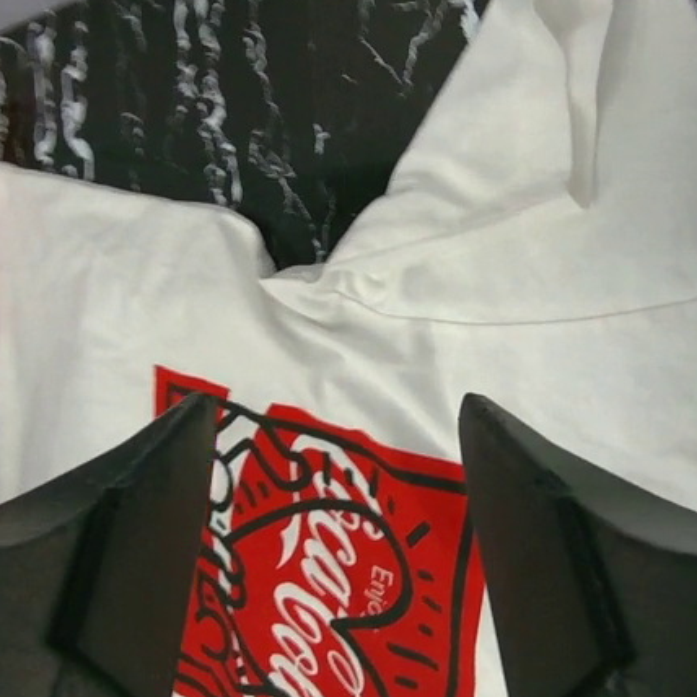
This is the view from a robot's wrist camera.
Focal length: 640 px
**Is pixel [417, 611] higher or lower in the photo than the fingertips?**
Lower.

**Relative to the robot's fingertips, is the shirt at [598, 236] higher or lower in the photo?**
Higher.

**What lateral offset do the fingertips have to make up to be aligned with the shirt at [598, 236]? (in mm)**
Right by 119 millimeters.

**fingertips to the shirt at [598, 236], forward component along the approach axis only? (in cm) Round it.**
Roughly 14 centimeters.

